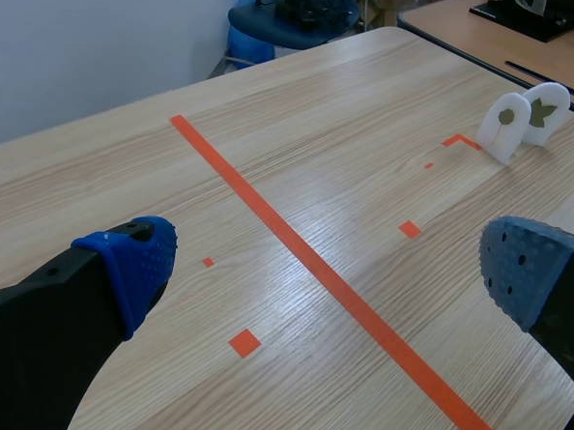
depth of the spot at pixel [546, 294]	8.3 centimetres
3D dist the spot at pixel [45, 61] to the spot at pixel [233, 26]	74.2 centimetres
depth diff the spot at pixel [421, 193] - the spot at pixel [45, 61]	-53.9 centimetres
